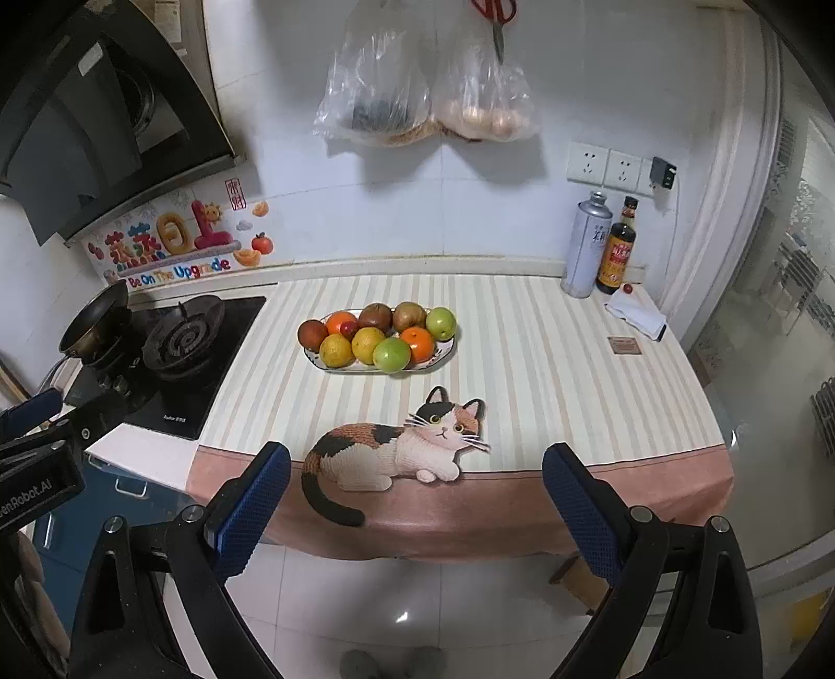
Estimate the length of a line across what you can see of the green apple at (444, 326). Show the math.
Actual size ≈ 5.8 cm
Endpoints: (429, 311), (453, 335)
Apparent size = √((453 - 429)² + (335 - 311)²) = 34 px
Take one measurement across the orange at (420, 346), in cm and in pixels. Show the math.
Actual size ≈ 6.1 cm
Endpoints: (411, 327), (428, 360)
Apparent size = √((428 - 411)² + (360 - 327)²) = 37 px
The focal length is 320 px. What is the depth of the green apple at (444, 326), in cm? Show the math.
Depth = focal length × actual size / apparent size = 320 × 5.8 / 34 = 54.6 cm
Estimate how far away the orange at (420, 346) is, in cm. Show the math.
Depth = focal length × actual size / apparent size = 320 × 6.1 / 37 = 52.8 cm
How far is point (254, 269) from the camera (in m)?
0.759
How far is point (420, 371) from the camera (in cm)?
55.9
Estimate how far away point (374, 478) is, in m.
0.431
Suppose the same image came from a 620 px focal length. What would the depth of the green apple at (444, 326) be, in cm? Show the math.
Depth = focal length × actual size / apparent size = 620 × 5.8 / 34 = 105.8 cm
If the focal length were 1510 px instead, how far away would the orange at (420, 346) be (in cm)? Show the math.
Depth = focal length × actual size / apparent size = 1510 × 6.1 / 37 = 248.9 cm
